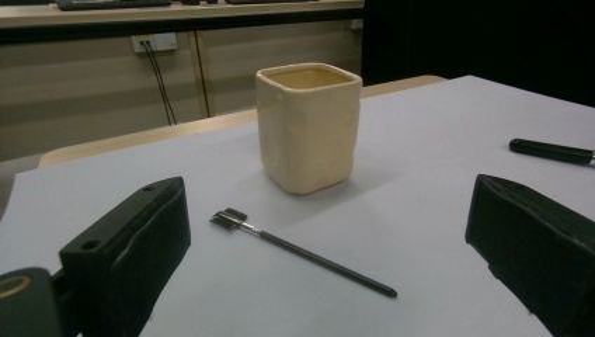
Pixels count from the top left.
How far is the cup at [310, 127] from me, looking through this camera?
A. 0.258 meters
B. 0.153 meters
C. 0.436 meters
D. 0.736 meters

A

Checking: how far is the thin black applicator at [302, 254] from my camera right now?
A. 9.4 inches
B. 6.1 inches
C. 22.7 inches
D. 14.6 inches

A

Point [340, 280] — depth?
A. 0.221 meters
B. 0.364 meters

A

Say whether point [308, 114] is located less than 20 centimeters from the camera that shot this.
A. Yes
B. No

B

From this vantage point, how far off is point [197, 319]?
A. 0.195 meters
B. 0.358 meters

A

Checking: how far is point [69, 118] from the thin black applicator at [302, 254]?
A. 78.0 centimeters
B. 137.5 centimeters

B

